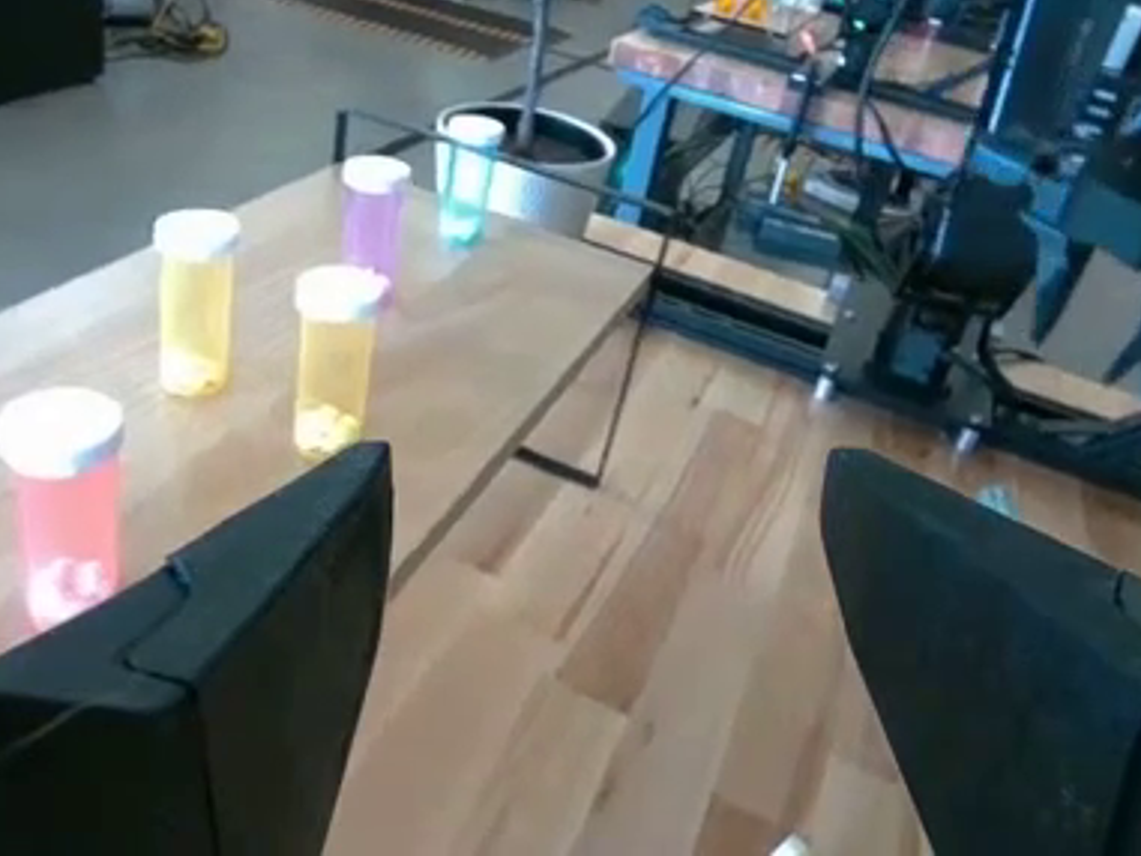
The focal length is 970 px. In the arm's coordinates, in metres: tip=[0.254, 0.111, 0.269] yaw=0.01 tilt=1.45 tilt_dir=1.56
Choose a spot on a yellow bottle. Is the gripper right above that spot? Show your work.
Yellow bottle: pixel (196, 231)
Going straight down, the gripper lands: below the image
Gap right in the image: about -0.114 m
Gap up in the image: about 0.212 m
Image right, in the arm's axes = (cos(yaw), sin(yaw)) = (cos(0.01), sin(0.01)) = (1.000, 0.010)
Image up, in the arm's axes = (-sin(yaw), cos(yaw)) = (-0.010, 1.000)
Move = gap right * image right + gap up * image up = -0.114 * (1.000, 0.010) + 0.212 * (-0.010, 1.000) = (-0.116, 0.211) m
Goal = tip + move = (0.254, 0.111) + (-0.116, 0.211) = (0.138, 0.322) m
Distance to move = sqrt((-0.116)^2 + 0.211^2) = 0.241 m
Lined up (within 0.02 m)? 0.241 >= 0.02, so no
